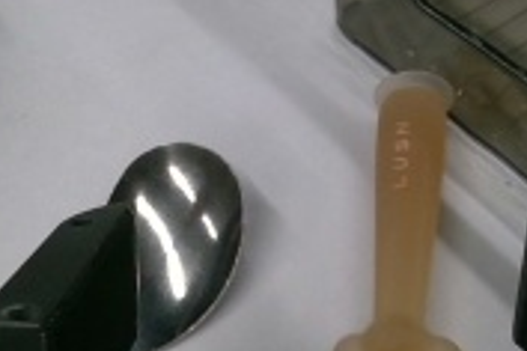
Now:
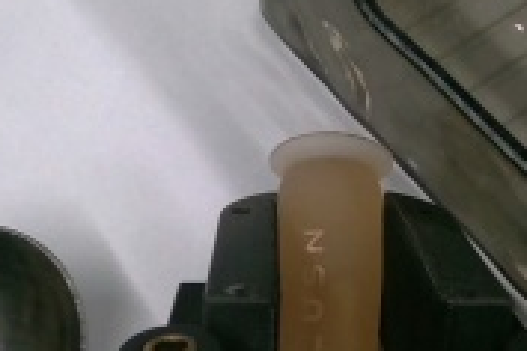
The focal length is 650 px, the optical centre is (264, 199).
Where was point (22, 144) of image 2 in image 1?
[176, 115]
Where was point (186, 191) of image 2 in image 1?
[294, 139]
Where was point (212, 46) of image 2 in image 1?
[303, 50]
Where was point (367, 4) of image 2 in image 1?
out of view
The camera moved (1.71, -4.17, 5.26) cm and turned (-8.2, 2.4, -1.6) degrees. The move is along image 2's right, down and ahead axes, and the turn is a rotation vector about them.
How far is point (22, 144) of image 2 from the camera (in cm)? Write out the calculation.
Same point in image 1: (176, 115)
Lens distortion: small
Corrected for the turn = (176, 115) rotated by (8.2, -2.4, 1.6) degrees = (149, 14)
Parallax in y = 14 − 144 = -130 px
Pixels from centre = 14 − 199 = -185 px
Depth = (focal length × move down − pixels from centre × move ahead) / parallax = (650 × (-4.17) − (-185) × 5.26) / (-130) = (-2710.5 − (-973.1)) / (-130) = -1737.4 / (-130) = 13.4 cm
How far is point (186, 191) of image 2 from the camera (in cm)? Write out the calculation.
Same point in image 1: (294, 139)
Lens distortion: small
Corrected for the turn = (294, 139) rotated by (8.2, -2.4, 1.6) degrees = (270, 44)
Parallax in y = 44 − 191 = -147 px
Pixels from centre = 44 − 199 = -155 px
Depth = (focal length × move down − pixels from centre × move ahead) / parallax = (650 × (-4.17) − (-155) × 5.26) / (-147) = (-2710.5 − (-815.3)) / (-147) = -1895.2 / (-147) = 12.9 cm
